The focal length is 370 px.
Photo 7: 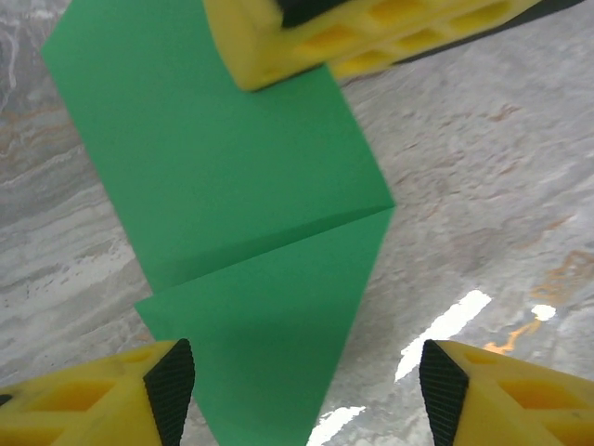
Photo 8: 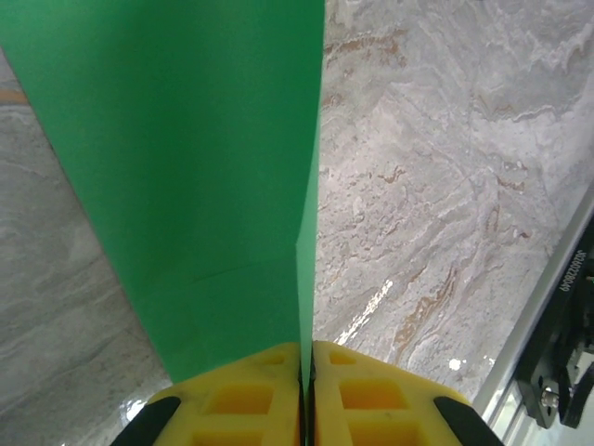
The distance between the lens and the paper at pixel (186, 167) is 95 mm.
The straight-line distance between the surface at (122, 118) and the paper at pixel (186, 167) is 19 mm.
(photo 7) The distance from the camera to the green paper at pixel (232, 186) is 103 mm.
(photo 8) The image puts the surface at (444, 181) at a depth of 169 mm.
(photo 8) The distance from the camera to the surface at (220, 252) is 102 mm.
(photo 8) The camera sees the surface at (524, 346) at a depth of 245 mm.
